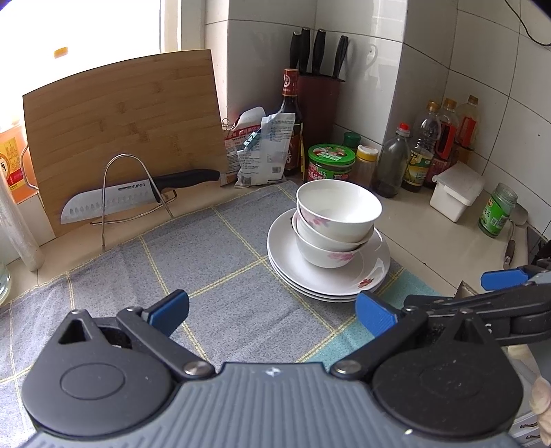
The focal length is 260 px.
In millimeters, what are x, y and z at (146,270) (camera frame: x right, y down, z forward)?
(-196, 60, 362)

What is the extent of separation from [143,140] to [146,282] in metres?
0.234

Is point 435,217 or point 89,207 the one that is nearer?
point 89,207

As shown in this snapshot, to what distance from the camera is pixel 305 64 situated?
0.518 meters

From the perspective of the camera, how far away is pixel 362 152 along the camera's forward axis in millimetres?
518

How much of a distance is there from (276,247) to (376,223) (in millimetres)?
234

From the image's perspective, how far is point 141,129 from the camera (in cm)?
36.7

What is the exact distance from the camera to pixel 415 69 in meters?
0.447

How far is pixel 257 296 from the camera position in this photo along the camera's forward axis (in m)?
0.344

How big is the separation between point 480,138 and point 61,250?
1.204 metres

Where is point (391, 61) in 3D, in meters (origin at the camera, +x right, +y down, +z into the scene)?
(0.253, -0.362, 0.413)

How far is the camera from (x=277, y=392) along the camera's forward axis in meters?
0.048

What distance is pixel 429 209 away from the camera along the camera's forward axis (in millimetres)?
540

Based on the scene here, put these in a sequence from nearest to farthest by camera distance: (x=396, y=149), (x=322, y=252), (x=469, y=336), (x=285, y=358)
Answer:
(x=469, y=336), (x=285, y=358), (x=322, y=252), (x=396, y=149)

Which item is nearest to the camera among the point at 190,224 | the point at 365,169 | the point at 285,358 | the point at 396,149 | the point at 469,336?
the point at 469,336

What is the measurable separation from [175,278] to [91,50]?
0.563 m

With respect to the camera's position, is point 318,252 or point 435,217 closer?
point 318,252

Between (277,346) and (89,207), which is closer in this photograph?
(277,346)

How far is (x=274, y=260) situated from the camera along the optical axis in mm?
335

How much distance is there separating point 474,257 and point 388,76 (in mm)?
431

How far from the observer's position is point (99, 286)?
32.5 cm

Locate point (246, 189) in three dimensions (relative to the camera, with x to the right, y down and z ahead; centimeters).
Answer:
(-5.6, -8.9, 53.9)

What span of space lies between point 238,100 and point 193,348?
0.504 meters
